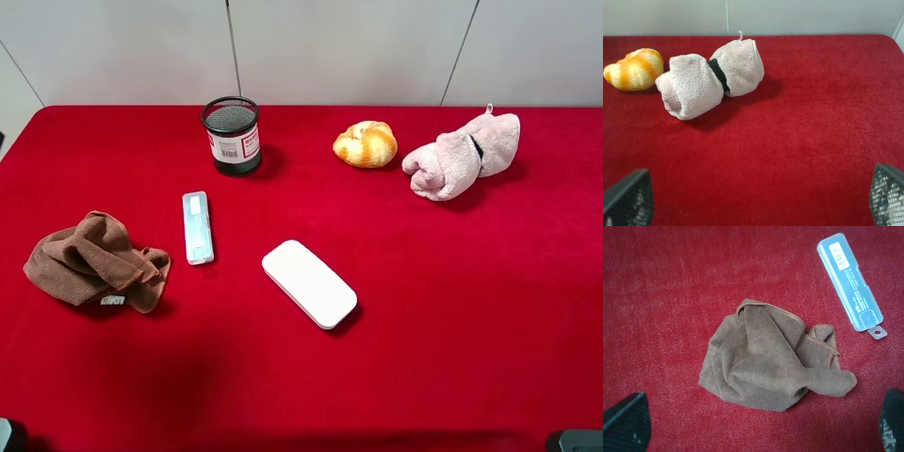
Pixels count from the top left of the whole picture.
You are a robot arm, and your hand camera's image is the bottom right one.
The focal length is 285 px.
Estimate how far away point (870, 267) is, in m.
0.390
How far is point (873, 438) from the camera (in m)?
0.369
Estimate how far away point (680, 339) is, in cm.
38.0
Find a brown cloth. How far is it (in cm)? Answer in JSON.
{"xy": [767, 362], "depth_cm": 29.4}
